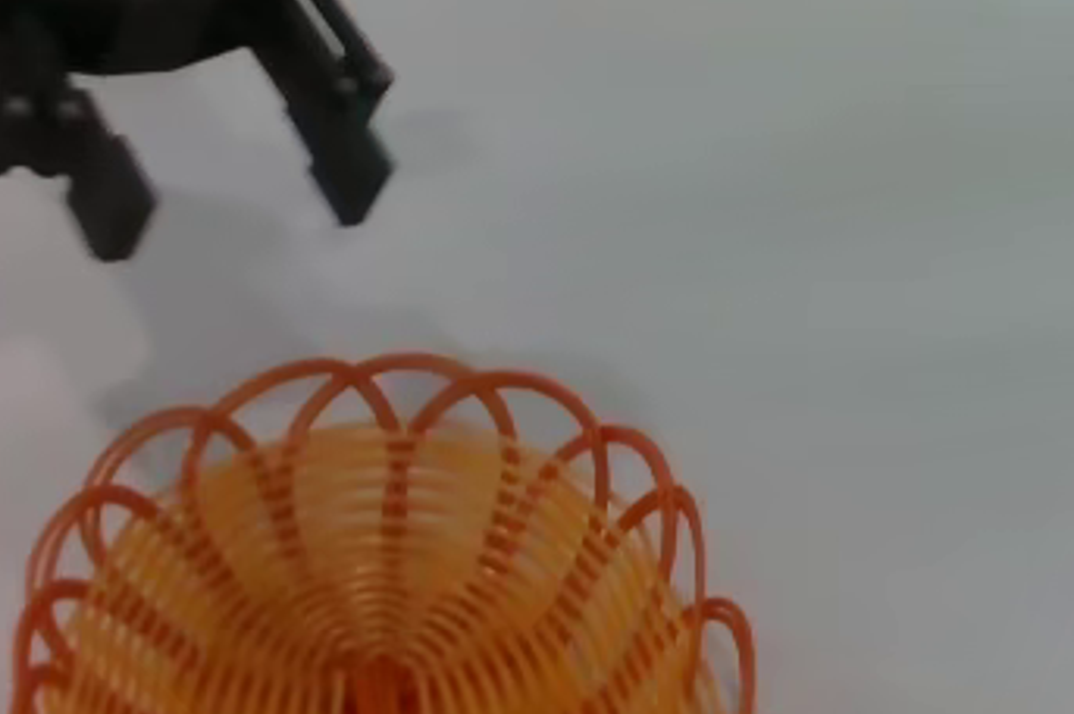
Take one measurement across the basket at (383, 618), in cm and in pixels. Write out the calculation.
Actual size: about 13.9 cm
Opposite edges: (29, 593), (706, 593)
Size in pixels = 706 - 29 = 677 px
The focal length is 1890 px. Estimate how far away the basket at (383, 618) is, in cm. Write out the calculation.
Depth = focal length * actual size / size in pixels = 1890 * 13.9 / 677 = 38.8 cm
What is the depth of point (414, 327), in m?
0.524
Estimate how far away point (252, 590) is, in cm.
39.5
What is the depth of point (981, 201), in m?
0.612
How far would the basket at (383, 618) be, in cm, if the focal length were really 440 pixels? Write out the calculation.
Depth = focal length * actual size / size in pixels = 440 * 13.9 / 677 = 9.0 cm
